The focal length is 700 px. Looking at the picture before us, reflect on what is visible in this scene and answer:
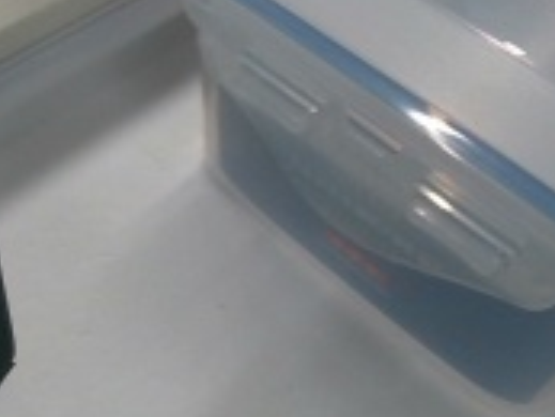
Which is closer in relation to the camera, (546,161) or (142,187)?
(546,161)

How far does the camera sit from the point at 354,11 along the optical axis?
0.13m

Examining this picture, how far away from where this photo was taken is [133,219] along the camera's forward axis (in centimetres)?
18.2

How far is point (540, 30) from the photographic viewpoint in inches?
5.30

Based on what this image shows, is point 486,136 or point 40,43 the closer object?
point 486,136

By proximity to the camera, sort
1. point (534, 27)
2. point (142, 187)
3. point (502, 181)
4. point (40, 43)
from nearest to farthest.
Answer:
point (502, 181) → point (534, 27) → point (142, 187) → point (40, 43)

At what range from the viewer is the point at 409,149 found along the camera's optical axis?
0.12 m

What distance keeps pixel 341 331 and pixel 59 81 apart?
11.3 centimetres

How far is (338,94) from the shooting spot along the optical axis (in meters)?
0.13

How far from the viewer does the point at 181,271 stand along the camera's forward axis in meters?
0.17

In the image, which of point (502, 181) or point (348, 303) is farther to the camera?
point (348, 303)

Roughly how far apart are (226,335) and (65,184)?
61 millimetres

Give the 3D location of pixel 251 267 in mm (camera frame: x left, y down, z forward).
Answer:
(6, 15, 177)

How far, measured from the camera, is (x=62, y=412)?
0.15 meters

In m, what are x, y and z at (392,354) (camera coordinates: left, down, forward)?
(-0.028, 0.035, 0.166)

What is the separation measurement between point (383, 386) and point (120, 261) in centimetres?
7.1

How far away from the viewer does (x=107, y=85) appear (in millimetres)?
211

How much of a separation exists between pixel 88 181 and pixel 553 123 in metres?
0.12

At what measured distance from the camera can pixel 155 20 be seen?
23.1cm

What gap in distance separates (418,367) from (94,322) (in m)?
0.08

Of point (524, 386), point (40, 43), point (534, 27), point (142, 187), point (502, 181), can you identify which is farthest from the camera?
point (40, 43)

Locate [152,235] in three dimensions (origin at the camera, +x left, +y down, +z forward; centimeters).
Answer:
(3.2, 0.7, 18.0)

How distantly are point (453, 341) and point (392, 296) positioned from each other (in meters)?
0.02
